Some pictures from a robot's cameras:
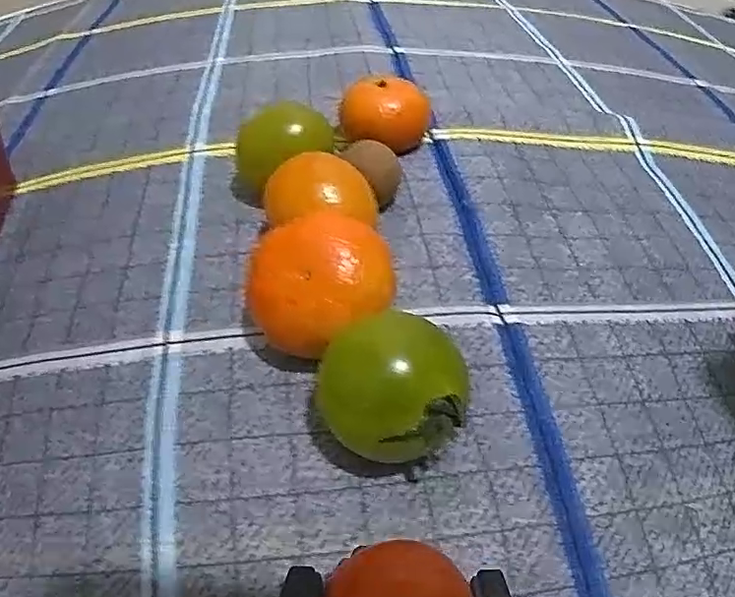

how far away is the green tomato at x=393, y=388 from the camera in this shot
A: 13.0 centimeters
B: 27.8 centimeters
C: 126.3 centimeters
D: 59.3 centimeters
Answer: A
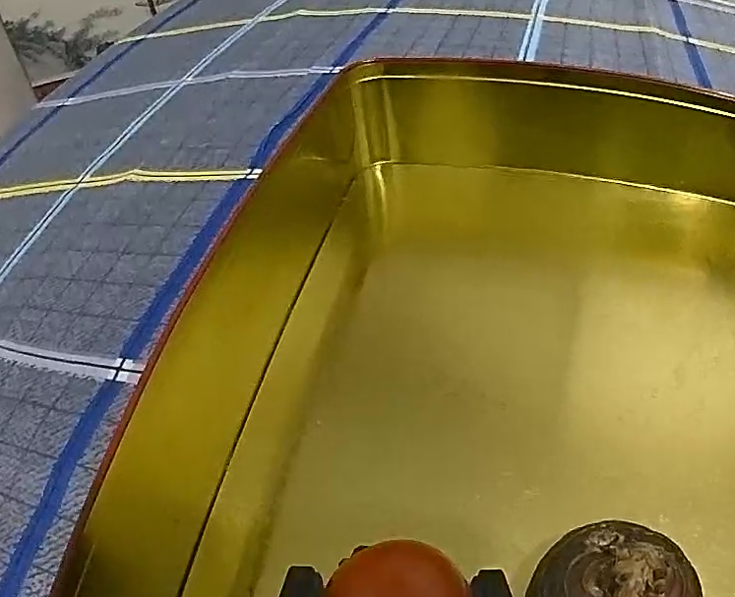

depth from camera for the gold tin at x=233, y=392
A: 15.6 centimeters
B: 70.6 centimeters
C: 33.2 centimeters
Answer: A
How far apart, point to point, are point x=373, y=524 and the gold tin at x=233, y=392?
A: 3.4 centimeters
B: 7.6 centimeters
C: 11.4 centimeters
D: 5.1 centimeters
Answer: D
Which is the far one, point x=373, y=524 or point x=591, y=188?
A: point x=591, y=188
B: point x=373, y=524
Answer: A
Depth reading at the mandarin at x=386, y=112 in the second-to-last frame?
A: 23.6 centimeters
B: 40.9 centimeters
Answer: A
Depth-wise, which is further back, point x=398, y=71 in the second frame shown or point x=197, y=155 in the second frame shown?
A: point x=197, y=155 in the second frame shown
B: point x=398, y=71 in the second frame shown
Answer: A
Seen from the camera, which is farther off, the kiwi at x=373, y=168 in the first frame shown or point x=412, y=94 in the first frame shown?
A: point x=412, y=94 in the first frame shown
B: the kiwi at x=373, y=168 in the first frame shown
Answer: A
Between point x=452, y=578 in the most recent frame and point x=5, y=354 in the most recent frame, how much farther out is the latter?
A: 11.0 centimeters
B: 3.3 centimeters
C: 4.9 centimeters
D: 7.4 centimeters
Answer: A
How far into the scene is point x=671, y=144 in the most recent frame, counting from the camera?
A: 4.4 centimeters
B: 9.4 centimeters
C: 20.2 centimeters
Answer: C
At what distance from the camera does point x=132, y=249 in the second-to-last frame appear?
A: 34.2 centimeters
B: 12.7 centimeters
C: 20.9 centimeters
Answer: C
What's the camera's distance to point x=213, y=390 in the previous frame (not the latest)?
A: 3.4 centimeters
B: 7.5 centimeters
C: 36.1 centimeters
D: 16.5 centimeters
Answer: D
